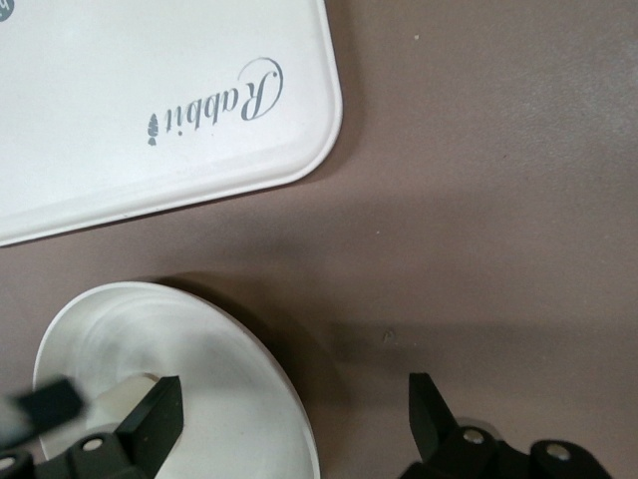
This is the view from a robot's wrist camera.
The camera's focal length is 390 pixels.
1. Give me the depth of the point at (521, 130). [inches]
roughly 6.3 inches
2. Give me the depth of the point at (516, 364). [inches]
roughly 7.0 inches
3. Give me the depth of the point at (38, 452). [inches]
roughly 12.0 inches
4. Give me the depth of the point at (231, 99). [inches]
roughly 7.8 inches
